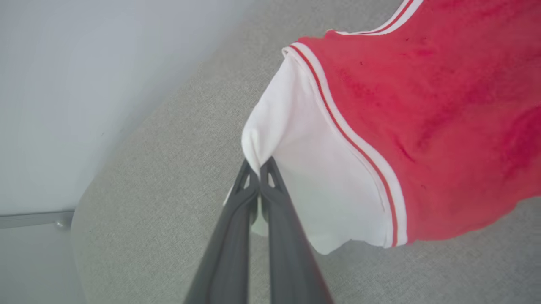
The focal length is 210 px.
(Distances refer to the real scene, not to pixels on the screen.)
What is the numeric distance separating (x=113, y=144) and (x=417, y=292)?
1.430 feet

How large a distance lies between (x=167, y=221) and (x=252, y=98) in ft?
0.584

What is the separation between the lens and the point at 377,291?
0.557ft

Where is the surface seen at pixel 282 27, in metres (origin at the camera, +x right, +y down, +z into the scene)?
(0.016, -0.150, 0.262)

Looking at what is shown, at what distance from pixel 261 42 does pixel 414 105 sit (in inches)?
7.48

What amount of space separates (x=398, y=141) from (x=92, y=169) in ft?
1.491

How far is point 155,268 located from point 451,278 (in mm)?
294

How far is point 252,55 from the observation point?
26.5 cm

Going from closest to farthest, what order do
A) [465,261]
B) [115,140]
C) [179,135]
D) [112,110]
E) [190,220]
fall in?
[465,261] < [190,220] < [179,135] < [115,140] < [112,110]

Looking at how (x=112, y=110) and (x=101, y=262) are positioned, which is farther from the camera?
(x=112, y=110)

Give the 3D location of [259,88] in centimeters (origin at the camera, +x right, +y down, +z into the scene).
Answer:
(-1.2, -6.7, 24.6)

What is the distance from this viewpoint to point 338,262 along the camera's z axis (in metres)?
0.182

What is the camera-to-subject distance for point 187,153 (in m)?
0.257

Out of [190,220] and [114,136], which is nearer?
[190,220]

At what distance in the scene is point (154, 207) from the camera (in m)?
0.255

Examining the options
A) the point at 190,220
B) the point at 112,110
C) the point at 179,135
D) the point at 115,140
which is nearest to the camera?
the point at 190,220

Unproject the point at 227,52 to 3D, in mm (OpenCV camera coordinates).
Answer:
(-58, -127, 284)

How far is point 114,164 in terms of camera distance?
0.994 feet

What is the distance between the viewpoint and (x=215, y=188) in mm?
233

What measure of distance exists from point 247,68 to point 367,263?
244 millimetres

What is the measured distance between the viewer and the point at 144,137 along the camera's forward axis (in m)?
0.294

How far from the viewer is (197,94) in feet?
0.917
